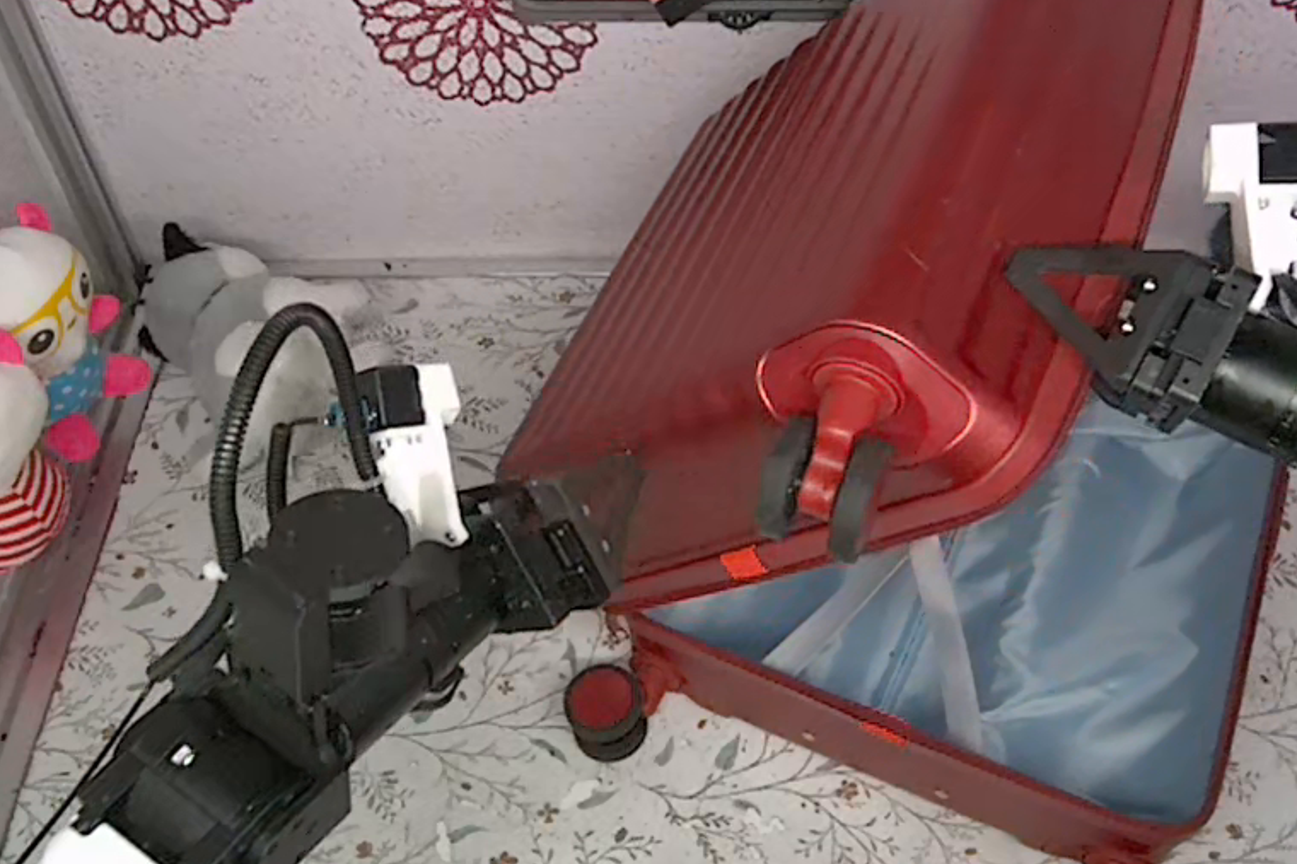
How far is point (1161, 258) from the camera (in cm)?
56.3
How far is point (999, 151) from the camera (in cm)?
61.6
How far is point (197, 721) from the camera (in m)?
0.54
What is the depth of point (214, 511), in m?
0.49
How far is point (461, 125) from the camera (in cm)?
115.6
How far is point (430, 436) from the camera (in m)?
0.62
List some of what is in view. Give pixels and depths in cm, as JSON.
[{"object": "white plush with yellow glasses", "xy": [21, 296], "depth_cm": 95.2}]
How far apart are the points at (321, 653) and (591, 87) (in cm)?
72.5
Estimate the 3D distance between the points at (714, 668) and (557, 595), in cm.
26.2
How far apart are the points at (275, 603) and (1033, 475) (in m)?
0.33
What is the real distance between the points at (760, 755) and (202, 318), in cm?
58.4
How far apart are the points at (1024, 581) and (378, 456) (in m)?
0.58
